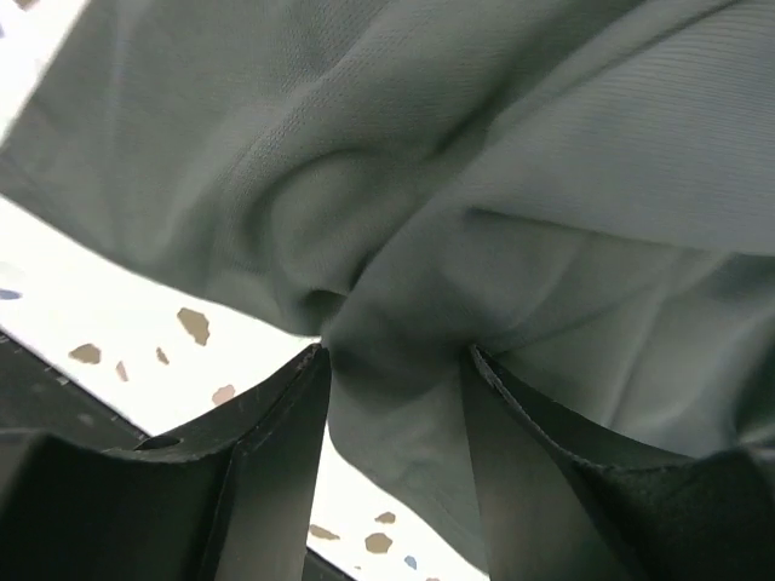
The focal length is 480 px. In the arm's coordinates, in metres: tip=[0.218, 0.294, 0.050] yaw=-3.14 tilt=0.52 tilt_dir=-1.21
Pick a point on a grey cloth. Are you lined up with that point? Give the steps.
Grey cloth: at (409, 180)
Going straight down, the gripper lands at: (395, 349)
Gap right in the picture ~ 0.003 m
Gap up in the picture ~ 0.052 m
Picture right, in the arm's axes = (cos(yaw), sin(yaw)) = (cos(-3.14), sin(-3.14)) = (-1.000, -0.002)
Picture up, in the arm's axes = (-sin(yaw), cos(yaw)) = (0.002, -1.000)
Move = gap right * picture right + gap up * picture up = 0.003 * (-1.000, -0.002) + 0.052 * (0.002, -1.000) = (-0.003, -0.052) m
Goal = tip + move = (0.218, 0.294) + (-0.003, -0.052) = (0.215, 0.242) m
Length of the move = sqrt((-0.003)**2 + (-0.052)**2) = 0.052 m
Lined up (within 0.02 m)? 0.052 >= 0.02, so no
